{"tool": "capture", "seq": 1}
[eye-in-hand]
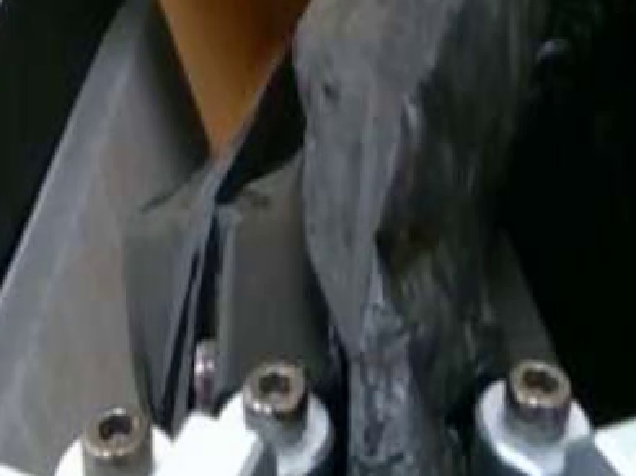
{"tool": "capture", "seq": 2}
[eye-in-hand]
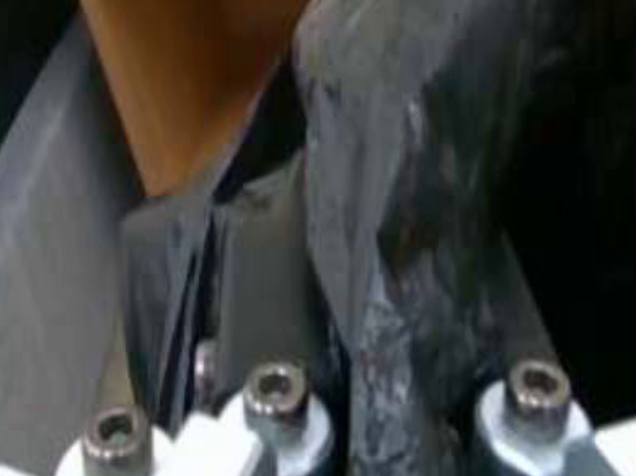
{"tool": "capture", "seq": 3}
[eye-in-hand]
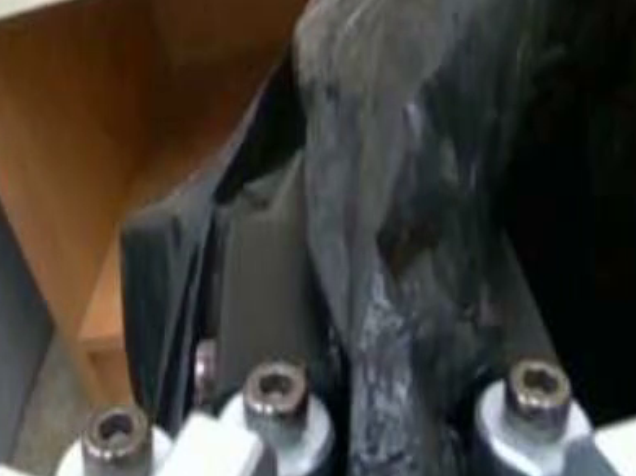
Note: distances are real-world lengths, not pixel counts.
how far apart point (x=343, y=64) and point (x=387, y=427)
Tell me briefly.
Roughly 4.5 cm.
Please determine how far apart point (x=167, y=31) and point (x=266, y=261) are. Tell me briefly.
About 73.3 cm apart.
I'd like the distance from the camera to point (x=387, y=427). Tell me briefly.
Around 9.5 cm.
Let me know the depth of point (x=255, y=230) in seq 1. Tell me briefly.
Approximately 12.5 cm.
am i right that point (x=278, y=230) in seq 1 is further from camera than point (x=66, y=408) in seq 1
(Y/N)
N.
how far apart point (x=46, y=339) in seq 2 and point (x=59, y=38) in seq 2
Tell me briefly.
~22.6 cm
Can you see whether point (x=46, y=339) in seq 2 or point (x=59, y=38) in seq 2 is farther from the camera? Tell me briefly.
My answer is point (x=59, y=38) in seq 2.
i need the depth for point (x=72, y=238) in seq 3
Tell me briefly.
I'd say 61.6 cm.
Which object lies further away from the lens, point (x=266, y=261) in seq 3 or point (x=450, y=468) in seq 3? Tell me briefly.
Point (x=266, y=261) in seq 3 is further away.
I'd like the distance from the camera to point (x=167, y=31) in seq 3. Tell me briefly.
About 81.7 cm.
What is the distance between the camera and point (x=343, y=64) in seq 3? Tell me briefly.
The depth is 12.1 cm.
